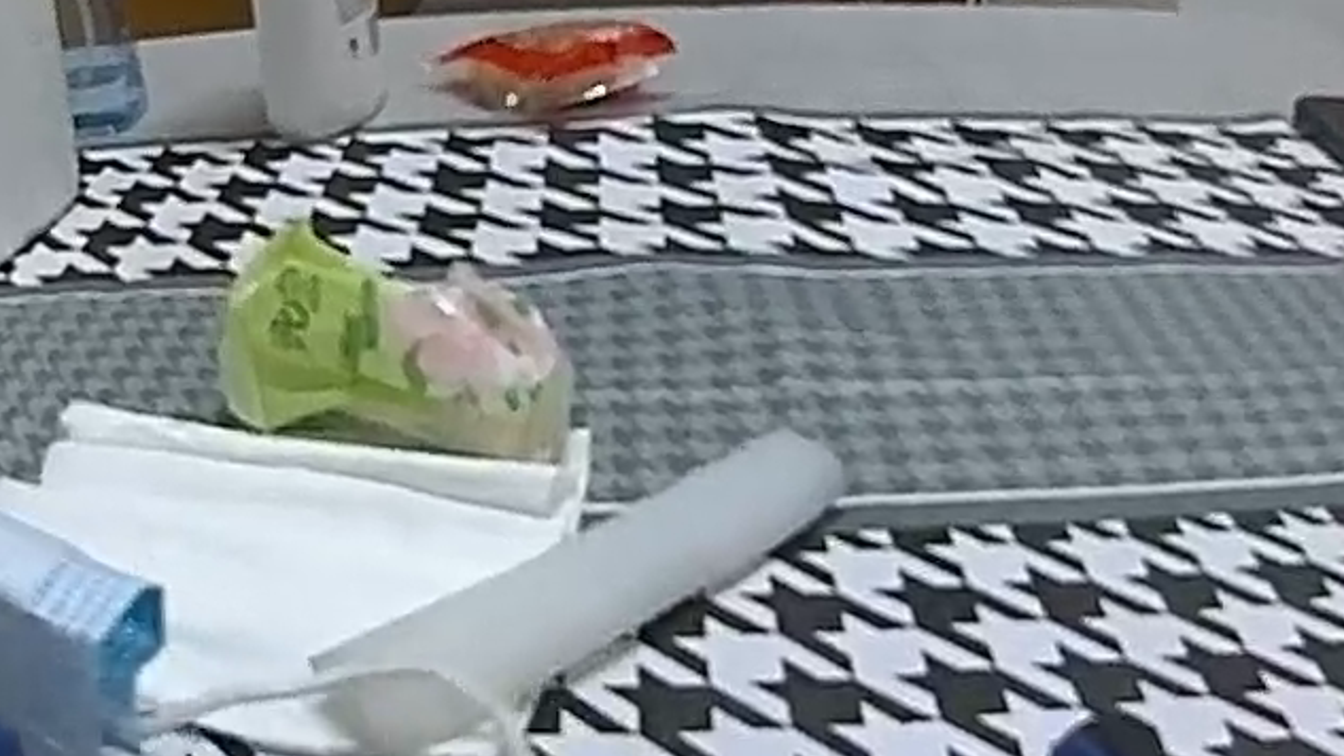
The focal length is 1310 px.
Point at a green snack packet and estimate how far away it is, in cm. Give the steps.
Pixel: (381, 357)
Edge pixels: (221, 318), (565, 359)
Apparent size = √((565 − 221)² + (359 − 318)²) = 346 px
Physical size ≈ 7.5 cm
Distance = focal length × physical size ÷ apparent size = 1310 × 7.5 ÷ 346 = 28.4 cm
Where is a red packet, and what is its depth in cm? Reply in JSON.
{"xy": [553, 58], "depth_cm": 46.3}
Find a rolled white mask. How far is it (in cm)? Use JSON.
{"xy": [640, 570], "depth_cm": 22.5}
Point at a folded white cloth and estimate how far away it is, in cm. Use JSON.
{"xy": [300, 506], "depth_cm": 25.4}
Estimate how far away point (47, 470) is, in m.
0.270
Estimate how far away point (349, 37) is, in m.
0.456
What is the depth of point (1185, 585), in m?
0.223
